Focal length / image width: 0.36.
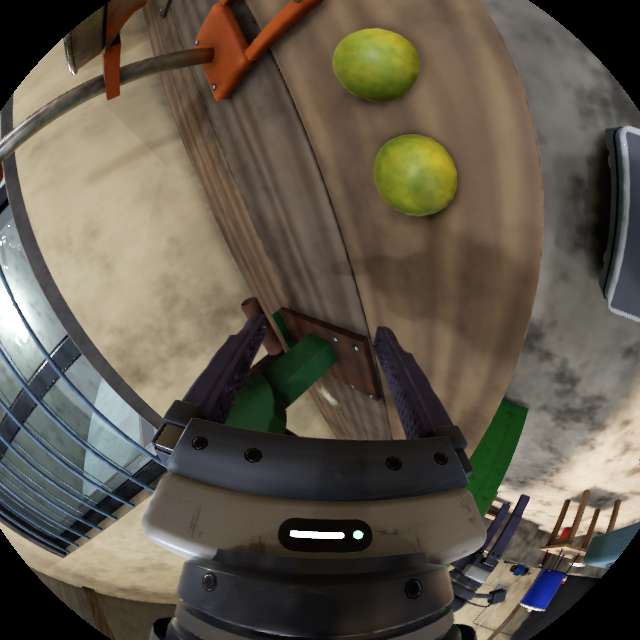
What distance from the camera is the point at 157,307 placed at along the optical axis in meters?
0.49

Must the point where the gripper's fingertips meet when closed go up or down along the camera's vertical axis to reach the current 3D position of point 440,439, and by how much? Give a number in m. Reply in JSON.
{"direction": "down", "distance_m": 0.030}

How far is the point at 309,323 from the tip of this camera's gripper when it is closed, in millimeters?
257

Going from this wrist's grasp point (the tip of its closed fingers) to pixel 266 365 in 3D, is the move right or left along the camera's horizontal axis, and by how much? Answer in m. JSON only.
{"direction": "left", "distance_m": 0.086}

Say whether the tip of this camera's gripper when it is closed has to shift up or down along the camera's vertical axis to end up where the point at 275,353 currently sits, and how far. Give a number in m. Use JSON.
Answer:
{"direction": "down", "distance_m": 0.045}

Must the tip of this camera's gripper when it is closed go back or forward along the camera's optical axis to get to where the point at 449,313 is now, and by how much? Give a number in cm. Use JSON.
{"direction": "forward", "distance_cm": 3.6}

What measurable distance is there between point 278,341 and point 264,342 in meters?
0.02

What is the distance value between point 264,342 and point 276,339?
1.9 centimetres

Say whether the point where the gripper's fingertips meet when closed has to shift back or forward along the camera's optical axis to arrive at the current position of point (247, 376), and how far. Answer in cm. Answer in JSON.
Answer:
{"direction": "forward", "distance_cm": 16.9}

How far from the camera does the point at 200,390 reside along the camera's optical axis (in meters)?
0.08

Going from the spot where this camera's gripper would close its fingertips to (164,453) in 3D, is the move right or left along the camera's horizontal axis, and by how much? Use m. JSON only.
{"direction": "left", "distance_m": 0.050}

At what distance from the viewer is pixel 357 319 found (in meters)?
0.33

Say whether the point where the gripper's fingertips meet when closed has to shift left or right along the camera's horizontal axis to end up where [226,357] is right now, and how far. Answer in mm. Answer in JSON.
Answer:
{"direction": "left", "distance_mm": 47}

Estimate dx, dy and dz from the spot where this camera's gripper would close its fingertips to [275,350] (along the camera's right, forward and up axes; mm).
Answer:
(-71, 186, -40)

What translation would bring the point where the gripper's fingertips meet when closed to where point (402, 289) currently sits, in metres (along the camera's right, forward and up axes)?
(0.087, 0.066, 0.040)

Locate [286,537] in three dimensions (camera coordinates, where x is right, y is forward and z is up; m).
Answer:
(-0.007, 0.030, -0.042)

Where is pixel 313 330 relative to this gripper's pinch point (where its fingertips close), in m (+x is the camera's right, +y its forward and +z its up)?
(-0.013, 0.262, -0.012)

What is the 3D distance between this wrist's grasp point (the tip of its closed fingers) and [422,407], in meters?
0.10

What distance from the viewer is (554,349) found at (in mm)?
675

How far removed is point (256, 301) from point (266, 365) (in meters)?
0.10
